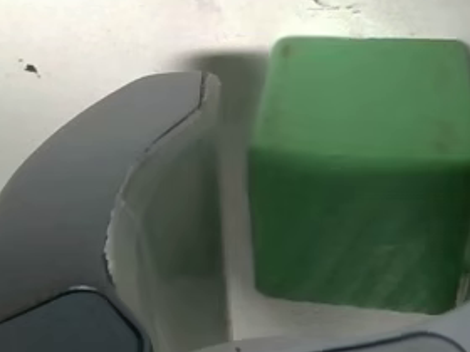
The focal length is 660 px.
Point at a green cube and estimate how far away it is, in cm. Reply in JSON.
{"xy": [363, 170], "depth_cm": 10.7}
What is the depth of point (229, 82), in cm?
15.3
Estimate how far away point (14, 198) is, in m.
0.090
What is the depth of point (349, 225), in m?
0.113
